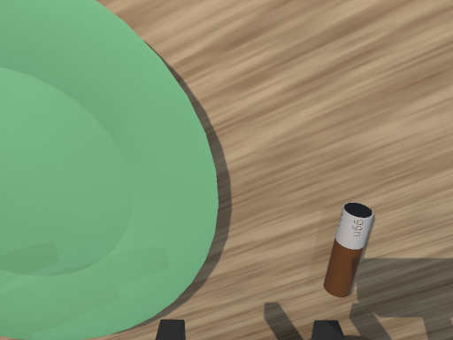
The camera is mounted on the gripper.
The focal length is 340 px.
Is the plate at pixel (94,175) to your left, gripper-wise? yes
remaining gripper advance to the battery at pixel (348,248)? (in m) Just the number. 0.079
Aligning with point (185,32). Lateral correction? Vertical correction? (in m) 0.029 to the left / 0.099 up
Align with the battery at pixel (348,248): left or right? right
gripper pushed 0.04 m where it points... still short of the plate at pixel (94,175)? yes
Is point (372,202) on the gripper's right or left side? right
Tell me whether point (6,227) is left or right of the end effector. left
